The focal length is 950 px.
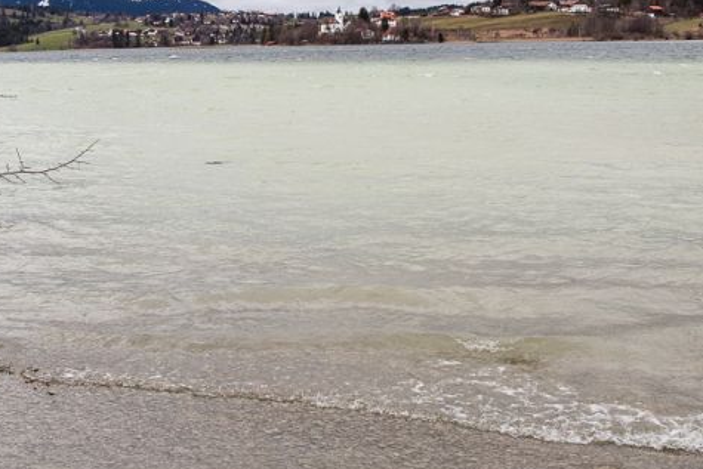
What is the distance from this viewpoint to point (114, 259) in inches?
504

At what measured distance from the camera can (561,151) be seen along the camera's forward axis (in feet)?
86.3

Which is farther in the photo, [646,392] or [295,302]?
[295,302]

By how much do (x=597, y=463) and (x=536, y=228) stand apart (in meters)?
8.94

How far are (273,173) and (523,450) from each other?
15496 millimetres

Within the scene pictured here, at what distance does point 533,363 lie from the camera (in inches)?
353

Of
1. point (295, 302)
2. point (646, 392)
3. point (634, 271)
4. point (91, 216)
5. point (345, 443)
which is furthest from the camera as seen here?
point (91, 216)

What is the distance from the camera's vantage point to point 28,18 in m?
7.05

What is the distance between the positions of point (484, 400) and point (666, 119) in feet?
102

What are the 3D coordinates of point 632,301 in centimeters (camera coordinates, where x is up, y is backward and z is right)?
(-74, -1130, 312)

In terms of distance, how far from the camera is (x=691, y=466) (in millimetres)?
6800

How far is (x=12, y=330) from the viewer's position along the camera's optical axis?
931cm

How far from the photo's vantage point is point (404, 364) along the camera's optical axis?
28.7 ft

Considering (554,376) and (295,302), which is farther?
(295,302)

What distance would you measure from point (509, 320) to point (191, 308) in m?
3.40

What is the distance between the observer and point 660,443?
721 cm

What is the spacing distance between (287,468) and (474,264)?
22.9 ft

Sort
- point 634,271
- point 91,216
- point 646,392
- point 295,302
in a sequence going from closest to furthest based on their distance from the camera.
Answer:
point 646,392, point 295,302, point 634,271, point 91,216

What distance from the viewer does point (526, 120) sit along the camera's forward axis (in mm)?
36741

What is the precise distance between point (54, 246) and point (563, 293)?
23.3 feet

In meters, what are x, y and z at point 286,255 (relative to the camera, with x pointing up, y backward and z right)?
(-0.29, -13.21, -0.93)

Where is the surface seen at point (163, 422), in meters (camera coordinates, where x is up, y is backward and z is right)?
(-1.40, -7.02, -1.41)
